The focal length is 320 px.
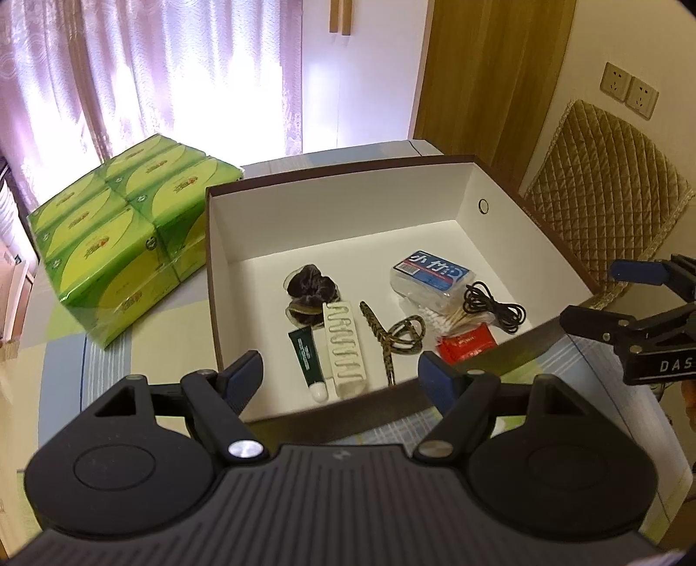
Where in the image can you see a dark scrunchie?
(310,284)

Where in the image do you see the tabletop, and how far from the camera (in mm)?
(108, 361), 290 mm

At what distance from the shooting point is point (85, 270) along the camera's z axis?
25.1 cm

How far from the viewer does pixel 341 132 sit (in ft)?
3.294

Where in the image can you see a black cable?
(493, 304)

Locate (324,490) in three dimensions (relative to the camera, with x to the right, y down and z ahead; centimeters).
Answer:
(-0.3, 3.8, 4.8)

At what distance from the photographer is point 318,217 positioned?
0.385 metres

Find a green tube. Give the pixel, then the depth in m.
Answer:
(307, 364), 0.308 m

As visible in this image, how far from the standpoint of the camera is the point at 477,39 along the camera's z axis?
502 mm

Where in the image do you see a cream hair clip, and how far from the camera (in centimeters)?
[345,354], 27.8 centimeters

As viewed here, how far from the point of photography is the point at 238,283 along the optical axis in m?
0.374

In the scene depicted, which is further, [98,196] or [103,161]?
[103,161]

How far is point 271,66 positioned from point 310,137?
1.194 ft

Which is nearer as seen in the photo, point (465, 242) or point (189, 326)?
point (189, 326)

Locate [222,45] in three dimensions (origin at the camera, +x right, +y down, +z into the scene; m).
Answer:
(-0.467, -0.905, 0.964)

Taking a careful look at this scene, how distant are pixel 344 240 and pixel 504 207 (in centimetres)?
21.3

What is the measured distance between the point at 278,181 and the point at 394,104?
488 mm

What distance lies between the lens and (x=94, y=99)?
2.702 ft

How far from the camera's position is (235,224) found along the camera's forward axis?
35.1cm

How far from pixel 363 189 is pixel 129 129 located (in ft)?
3.961

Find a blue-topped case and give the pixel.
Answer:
[428,276]

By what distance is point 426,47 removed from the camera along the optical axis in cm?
49.6
